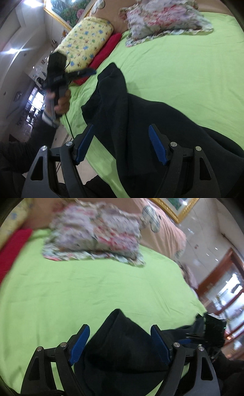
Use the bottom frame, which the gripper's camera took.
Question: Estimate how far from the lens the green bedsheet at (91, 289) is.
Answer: Approximately 24.3 centimetres

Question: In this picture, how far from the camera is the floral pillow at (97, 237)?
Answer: Approximately 27.8 centimetres

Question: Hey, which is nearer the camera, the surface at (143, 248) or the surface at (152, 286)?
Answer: The surface at (152, 286)

